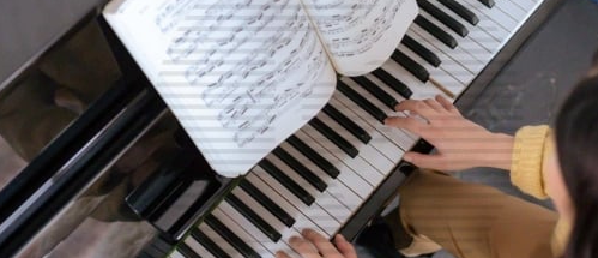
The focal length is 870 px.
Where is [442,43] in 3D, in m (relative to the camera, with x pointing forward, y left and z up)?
(1.30, -0.21, 0.13)

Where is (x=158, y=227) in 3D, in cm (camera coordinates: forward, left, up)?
(111, 18, -12)

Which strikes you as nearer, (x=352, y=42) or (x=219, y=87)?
(x=219, y=87)

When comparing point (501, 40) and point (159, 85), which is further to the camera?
point (501, 40)

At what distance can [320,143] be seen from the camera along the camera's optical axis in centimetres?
122

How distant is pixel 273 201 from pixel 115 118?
0.99 ft

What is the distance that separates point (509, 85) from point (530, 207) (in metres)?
0.63

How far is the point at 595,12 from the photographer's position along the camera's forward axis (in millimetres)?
2001

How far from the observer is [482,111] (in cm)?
190

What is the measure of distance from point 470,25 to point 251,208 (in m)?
0.44

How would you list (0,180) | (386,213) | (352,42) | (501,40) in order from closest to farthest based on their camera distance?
(0,180) → (352,42) → (501,40) → (386,213)

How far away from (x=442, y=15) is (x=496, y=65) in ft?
0.38

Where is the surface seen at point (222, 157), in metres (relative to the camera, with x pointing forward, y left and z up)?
(1.02, 0.09, -0.03)

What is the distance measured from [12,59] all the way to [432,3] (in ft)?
2.25

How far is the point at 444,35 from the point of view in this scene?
130 cm

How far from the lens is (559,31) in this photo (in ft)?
6.50

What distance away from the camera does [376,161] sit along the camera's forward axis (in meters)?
1.23

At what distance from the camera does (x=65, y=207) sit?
0.94m

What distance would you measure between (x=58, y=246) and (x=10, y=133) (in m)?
0.19

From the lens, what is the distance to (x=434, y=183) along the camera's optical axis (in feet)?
4.77

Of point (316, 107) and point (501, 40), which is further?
point (501, 40)

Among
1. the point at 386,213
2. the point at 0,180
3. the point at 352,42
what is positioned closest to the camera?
the point at 0,180

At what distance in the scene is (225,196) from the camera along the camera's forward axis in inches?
46.9
